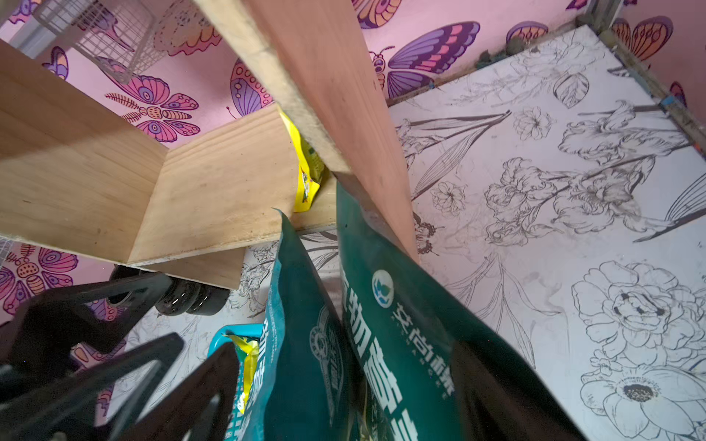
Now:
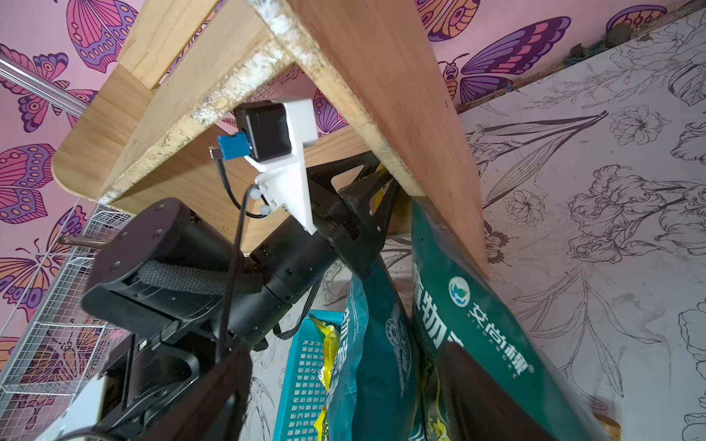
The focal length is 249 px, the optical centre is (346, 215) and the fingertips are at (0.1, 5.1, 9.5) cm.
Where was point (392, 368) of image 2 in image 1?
[318, 390]
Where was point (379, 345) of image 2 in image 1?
[298, 365]
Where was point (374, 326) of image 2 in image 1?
[292, 341]
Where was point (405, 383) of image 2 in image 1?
[335, 406]
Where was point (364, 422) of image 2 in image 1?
out of view
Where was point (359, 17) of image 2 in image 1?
out of view
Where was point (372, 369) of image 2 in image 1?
[289, 399]
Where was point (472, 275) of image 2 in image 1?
[399, 266]
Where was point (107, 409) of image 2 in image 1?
out of view
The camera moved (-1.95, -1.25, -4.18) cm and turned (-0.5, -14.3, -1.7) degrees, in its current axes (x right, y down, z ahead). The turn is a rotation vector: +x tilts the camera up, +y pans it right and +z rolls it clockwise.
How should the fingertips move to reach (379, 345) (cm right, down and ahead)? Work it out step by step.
Same point in image 1: (298, 365)
Lens distortion: small
Without the rotation = (298, 365) rotated by (0.5, 14.3, 1.7) degrees = (357, 359)
Shift in x = 357 - 379 = -22 px
Pixels from centre = 357 - 346 = 11 px
Depth = (focal length × move right - pixels from centre × move ahead) / shift = (249 × (-1.95) - 11 × (-4.18)) / (-22) = (-485.55 - (-45.98)) / (-22) = -439.57 / (-22) = 20.0 cm
Right of the camera ≈ 2.6 cm
Down from the camera ≈ 9.7 cm
Offset = (right, down, depth) - fingertips = (2.6, 9.7, 20.0) - (0.1, 5.1, 9.5) = (2.5, 4.6, 10.5) cm
Between the fingers? no
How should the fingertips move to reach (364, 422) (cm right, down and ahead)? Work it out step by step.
Same point in image 1: out of view, so can't triangulate
Estimated depth ≈ 15.9 cm
Right of the camera ≈ 1.1 cm
Down from the camera ≈ 12.3 cm
Offset = (right, down, depth) - fingertips = (1.1, 12.3, 15.9) - (0.1, 5.1, 9.5) = (1.0, 7.2, 6.4) cm
Between the fingers? no
